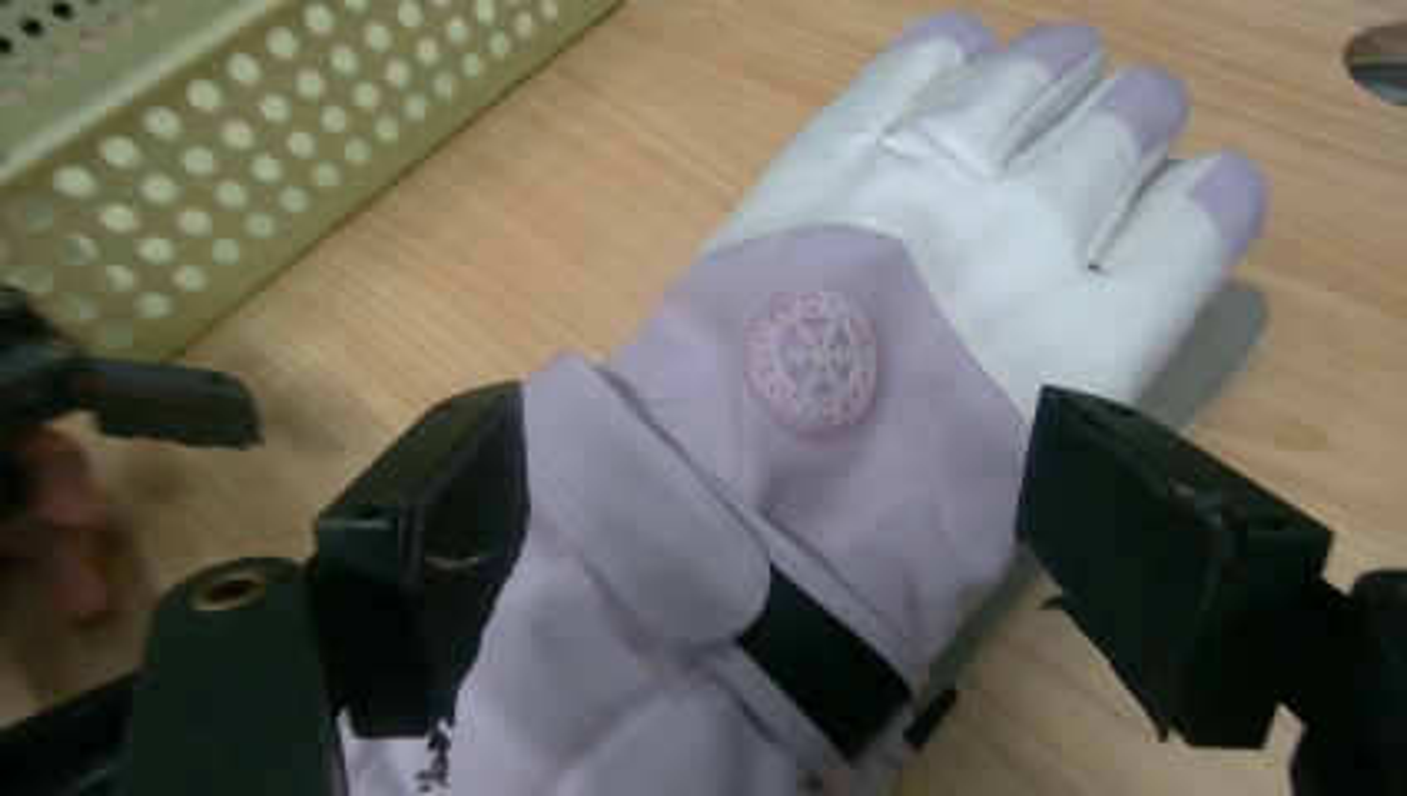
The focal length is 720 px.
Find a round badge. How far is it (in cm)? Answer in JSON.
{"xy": [814, 349], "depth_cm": 12.7}
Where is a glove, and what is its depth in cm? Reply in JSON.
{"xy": [970, 253], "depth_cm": 14.1}
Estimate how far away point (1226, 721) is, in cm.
6.5
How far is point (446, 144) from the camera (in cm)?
30.5
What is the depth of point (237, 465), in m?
0.238
